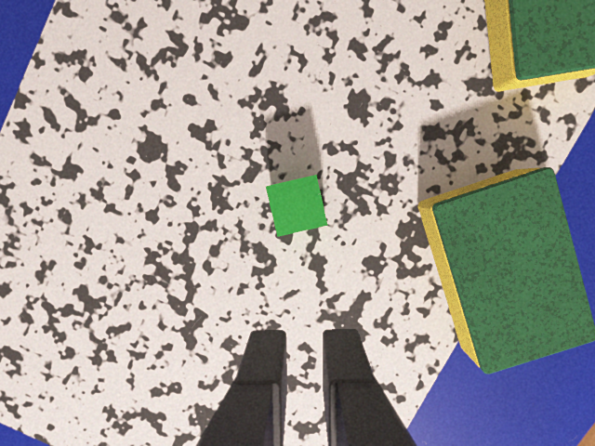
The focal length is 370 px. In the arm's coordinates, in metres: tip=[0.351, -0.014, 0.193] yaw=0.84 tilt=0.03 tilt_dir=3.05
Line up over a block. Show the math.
Block: pixel (297, 205)
Going straight down, the gripper lands at: (306, 260)
Gap right in the image ≈ -0.006 m
Gap up in the image ≈ 0.039 m
Image right, in the arm's axes = (cos(yaw), sin(yaw)) = (cos(0.84), sin(0.84)) = (0.667, 0.745)
Image up, in the arm's axes = (-sin(yaw), cos(yaw)) = (-0.745, 0.667)
Move = gap right × image right + gap up × image up = -0.006 × (0.667, 0.745) + 0.039 × (-0.745, 0.667) = (-0.033, 0.022) m
New position = tip + move = (0.351, -0.014) + (-0.033, 0.022) = (0.318, 0.008) m
Distance to move = √((-0.033)² + 0.022²) = 0.040 m
Lined up before moving (within 0.02 m)? 0.040 ≥ 0.02, so no
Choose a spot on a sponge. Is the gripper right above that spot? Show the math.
Sponge: pixel (509, 268)
Going straight down, the gripper lands at: (306, 260)
Gap right in the image ≈ 0.118 m
Gap up in the image ≈ 0.001 m
Image right, in the arm's axes = (cos(yaw), sin(yaw)) = (cos(0.84), sin(0.84)) = (0.667, 0.745)
Image up, in the arm's axes = (-sin(yaw), cos(yaw)) = (-0.745, 0.667)
Move = gap right × image right + gap up × image up = 0.118 × (0.667, 0.745) + 0.001 × (-0.745, 0.667) = (0.078, 0.089) m
New position = tip + move = (0.351, -0.014) + (0.078, 0.089) = (0.429, 0.075) m
Distance to move = √(0.078² + 0.089²) = 0.118 m
Lined up (within 0.02 m)? 0.118 ≥ 0.02, so no
